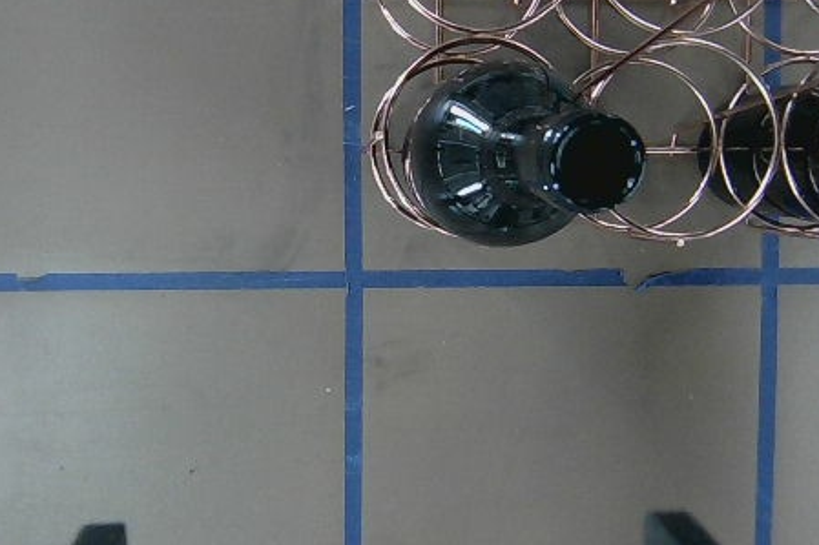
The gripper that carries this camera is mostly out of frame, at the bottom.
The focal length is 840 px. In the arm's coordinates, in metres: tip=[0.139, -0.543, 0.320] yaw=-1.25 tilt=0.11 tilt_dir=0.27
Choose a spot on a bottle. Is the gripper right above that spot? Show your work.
Bottle: pixel (509, 155)
Where the gripper would land: (338, 333)
Error right in the picture ≈ 0.052 m
Error up in the picture ≈ 0.082 m
Picture right, in the arm's axes = (cos(yaw), sin(yaw)) = (cos(-1.25), sin(-1.25)) = (0.315, -0.949)
Picture up, in the arm's axes = (-sin(yaw), cos(yaw)) = (0.949, 0.315)
Move = error right × picture right + error up × picture up = 0.052 × (0.315, -0.949) + 0.082 × (0.949, 0.315) = (0.094, -0.024) m
Target = tip + move = (0.139, -0.543) + (0.094, -0.024) = (0.233, -0.567) m
Distance to move = √(0.094² + (-0.024)²) = 0.097 m
Lined up (within 0.02 m)? 0.097 ≥ 0.02, so no
